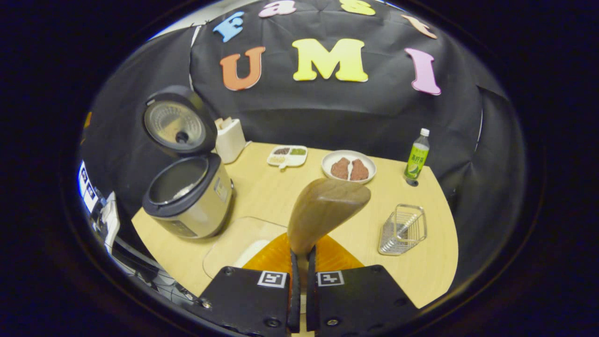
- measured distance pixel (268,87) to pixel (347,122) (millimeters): 445
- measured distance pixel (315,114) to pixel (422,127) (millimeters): 547
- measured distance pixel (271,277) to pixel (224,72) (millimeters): 969
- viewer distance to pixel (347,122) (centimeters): 64.0
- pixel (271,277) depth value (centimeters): 6.1
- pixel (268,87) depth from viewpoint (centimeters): 63.4
